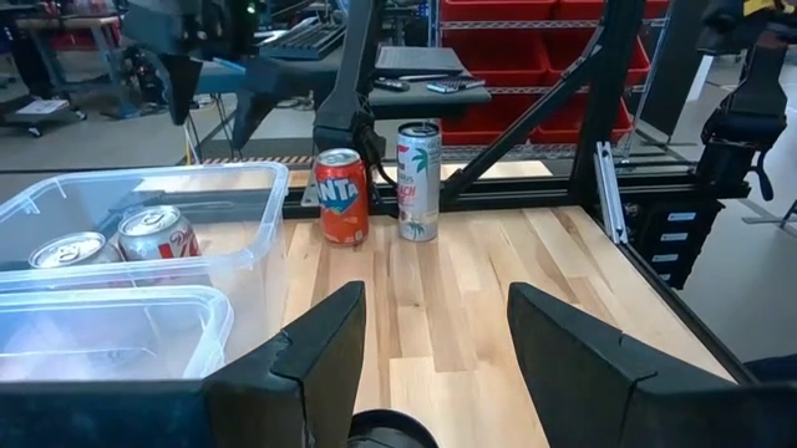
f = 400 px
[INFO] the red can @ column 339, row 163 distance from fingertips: 413 millimetres.
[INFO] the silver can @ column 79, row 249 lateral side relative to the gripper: Left.
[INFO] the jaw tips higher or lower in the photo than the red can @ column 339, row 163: Lower.
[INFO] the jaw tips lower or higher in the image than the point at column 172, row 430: Higher.
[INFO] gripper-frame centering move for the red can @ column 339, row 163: 89 millimetres left, 41 millimetres down.
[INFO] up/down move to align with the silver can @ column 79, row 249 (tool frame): 80 millimetres down.
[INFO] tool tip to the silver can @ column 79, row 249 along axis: 221 millimetres.
